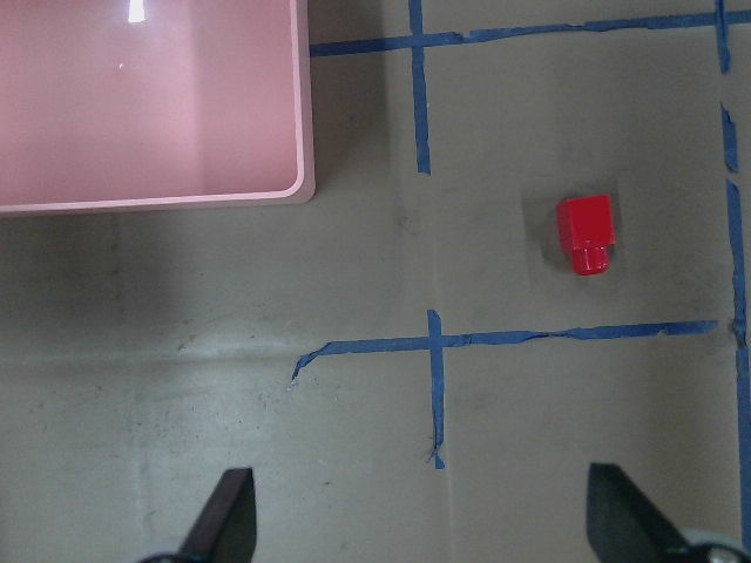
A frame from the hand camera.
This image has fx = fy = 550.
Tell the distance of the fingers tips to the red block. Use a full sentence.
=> The red block is located 29.0 centimeters from the end effector's fingertips.
